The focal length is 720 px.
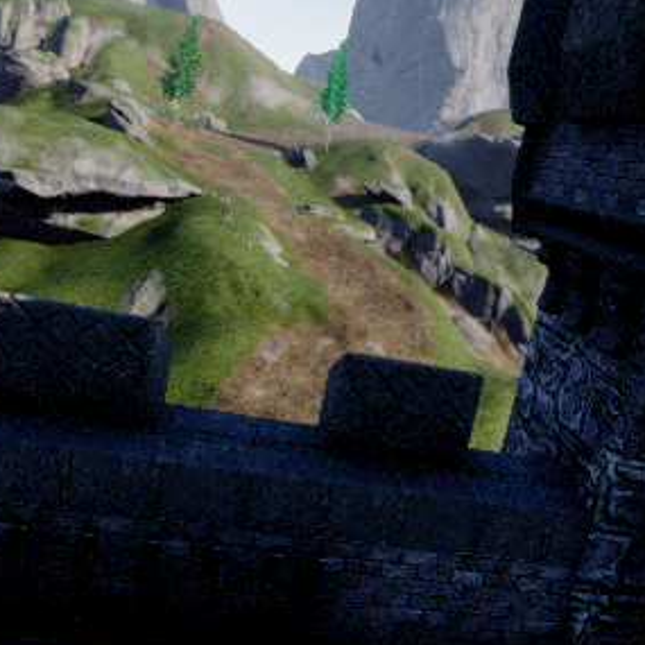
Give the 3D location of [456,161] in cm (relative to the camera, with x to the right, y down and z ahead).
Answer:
(1496, -1744, 7792)

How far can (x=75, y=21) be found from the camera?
77793 mm

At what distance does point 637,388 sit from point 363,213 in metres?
58.1

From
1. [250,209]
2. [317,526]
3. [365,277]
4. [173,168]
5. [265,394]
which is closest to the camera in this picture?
[317,526]

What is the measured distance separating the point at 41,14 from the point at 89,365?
82.1 meters

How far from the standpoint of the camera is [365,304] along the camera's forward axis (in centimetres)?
4413

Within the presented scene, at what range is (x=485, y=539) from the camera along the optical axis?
6.44 meters

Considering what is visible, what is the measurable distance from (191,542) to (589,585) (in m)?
3.70

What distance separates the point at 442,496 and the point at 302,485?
124 centimetres

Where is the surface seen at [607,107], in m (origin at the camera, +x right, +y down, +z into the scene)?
(2.59, -1.94, 6.24)

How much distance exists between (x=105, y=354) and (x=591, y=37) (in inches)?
203

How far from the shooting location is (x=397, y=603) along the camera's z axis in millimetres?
6574

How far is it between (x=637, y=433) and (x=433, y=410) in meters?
1.89

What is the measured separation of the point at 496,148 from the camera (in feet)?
248

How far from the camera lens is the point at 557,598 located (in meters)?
6.62

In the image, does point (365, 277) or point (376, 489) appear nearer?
point (376, 489)

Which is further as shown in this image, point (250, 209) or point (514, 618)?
point (250, 209)

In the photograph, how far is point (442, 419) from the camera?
683cm

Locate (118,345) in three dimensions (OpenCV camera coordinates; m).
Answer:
(-1.68, 0.20, 6.60)

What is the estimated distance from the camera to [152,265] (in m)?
42.6

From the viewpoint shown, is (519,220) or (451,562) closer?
(451,562)

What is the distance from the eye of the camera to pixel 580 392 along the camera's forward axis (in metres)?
7.48

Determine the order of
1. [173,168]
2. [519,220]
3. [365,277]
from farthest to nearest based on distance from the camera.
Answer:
1. [173,168]
2. [365,277]
3. [519,220]
